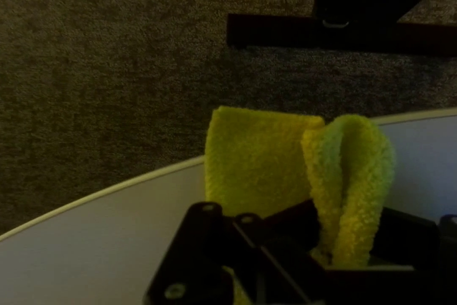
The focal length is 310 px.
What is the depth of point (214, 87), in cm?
94.3
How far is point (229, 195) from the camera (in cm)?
14.9
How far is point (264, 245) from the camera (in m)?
0.10
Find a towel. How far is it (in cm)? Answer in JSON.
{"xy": [284, 159], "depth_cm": 14.7}
